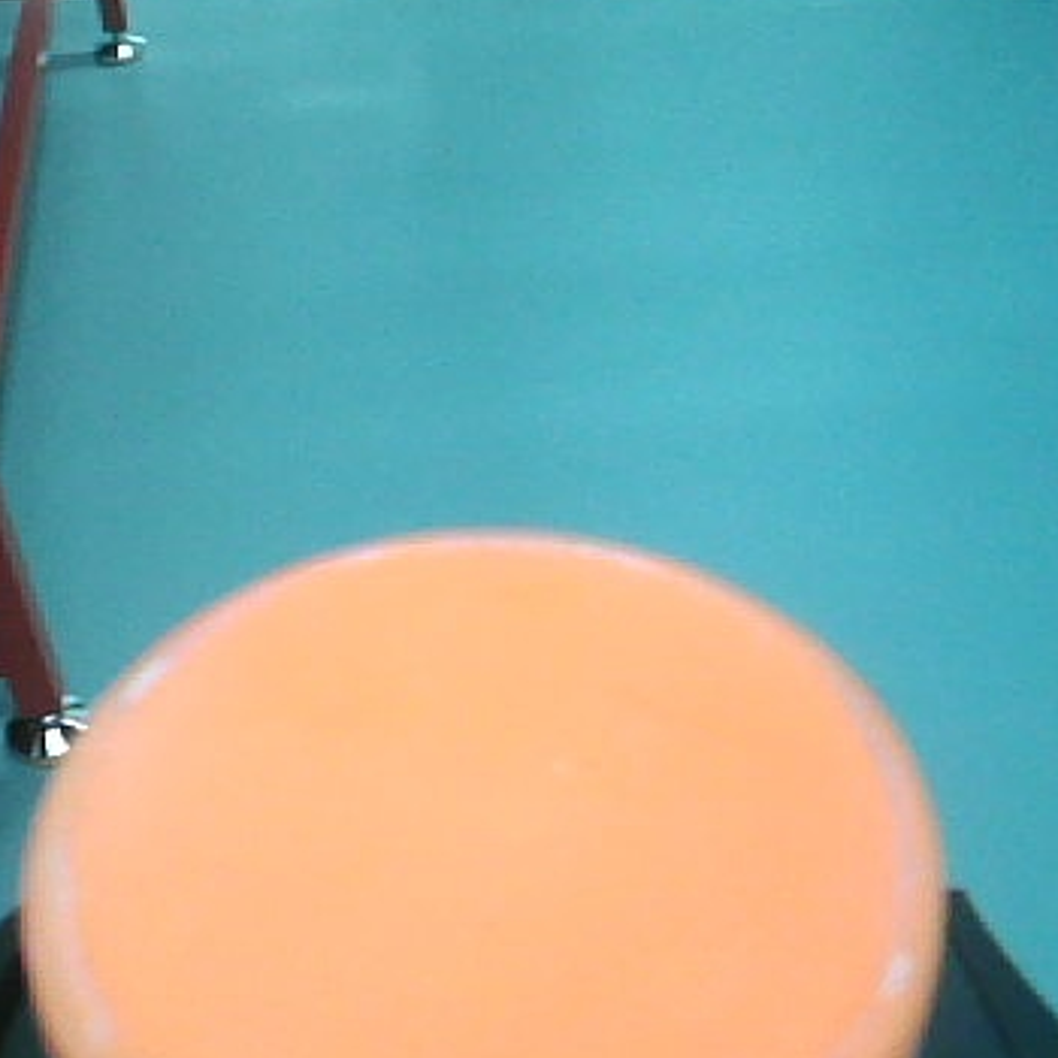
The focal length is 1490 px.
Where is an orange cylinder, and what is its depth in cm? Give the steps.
Pixel: (482, 875)
Edges: (22, 944), (941, 944)
Apparent span = 941 - 22 = 919 px
True span ~ 5.3 cm
Distance = focal length * true span / apparent span = 1490 * 5.3 / 919 = 8.6 cm
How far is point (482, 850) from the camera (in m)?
0.090
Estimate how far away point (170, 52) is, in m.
2.186
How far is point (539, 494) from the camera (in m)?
1.586
